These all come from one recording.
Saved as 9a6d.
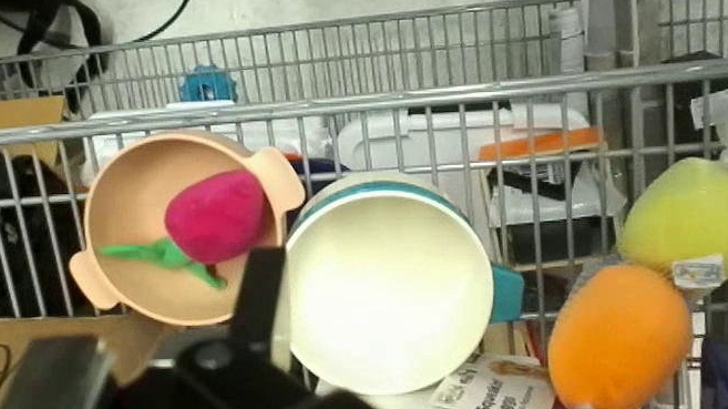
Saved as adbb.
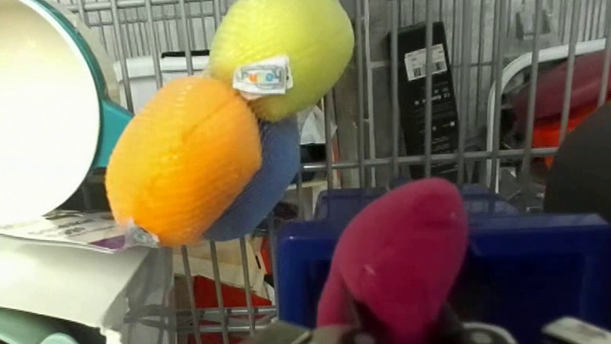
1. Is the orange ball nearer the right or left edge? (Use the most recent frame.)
left
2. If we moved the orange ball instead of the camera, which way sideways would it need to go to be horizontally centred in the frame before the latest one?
left
